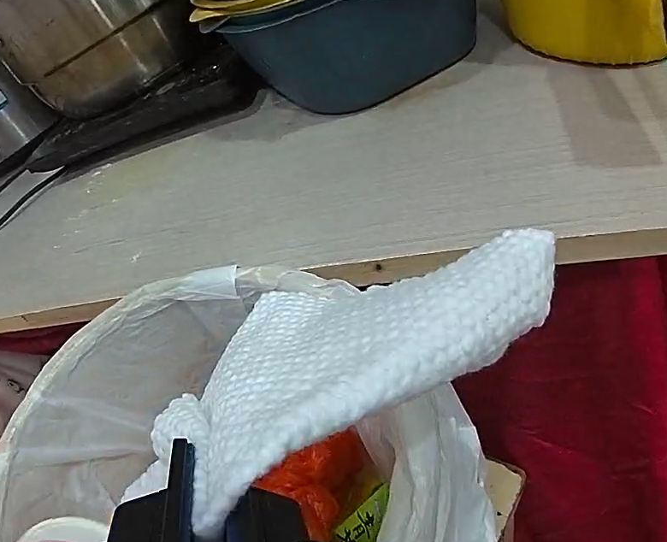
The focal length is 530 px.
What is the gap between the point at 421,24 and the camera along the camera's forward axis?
33.5 centimetres

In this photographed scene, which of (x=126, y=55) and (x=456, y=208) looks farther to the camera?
(x=126, y=55)

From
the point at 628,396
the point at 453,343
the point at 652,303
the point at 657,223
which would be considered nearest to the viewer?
the point at 453,343

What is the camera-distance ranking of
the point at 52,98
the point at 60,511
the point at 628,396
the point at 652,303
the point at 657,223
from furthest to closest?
the point at 52,98 > the point at 628,396 > the point at 652,303 > the point at 60,511 > the point at 657,223

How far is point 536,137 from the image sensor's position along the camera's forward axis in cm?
28.7

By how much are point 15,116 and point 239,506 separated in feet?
2.426

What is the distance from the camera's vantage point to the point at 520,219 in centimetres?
24.5

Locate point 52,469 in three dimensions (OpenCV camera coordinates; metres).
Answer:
(-0.170, 0.123, 0.276)

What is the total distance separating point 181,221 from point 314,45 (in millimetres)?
153

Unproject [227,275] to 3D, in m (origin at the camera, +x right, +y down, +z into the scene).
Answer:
(-0.056, 0.002, 0.279)

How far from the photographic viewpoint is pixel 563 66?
1.098ft

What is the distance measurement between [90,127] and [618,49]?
1.574 feet

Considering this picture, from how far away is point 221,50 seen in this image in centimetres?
47.0

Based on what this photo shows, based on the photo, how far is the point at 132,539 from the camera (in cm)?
7.8

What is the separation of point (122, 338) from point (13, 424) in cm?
8.7

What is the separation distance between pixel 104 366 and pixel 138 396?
0.034 meters

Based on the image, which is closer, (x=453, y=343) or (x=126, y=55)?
(x=453, y=343)

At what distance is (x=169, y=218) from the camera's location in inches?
14.57

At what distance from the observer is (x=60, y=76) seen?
454 mm

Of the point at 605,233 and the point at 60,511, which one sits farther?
the point at 60,511

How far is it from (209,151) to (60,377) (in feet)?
0.737

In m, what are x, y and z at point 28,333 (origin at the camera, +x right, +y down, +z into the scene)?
(-0.269, 0.053, 0.414)

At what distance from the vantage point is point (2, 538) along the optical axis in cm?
22.2
